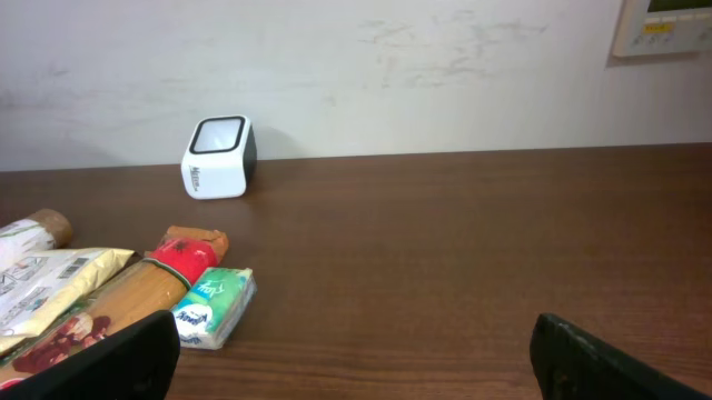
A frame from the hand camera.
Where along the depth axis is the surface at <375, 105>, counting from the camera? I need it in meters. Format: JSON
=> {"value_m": 0.591}
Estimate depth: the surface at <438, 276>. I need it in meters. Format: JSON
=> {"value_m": 0.358}
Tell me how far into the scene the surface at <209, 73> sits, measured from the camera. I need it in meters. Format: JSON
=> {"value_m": 0.584}
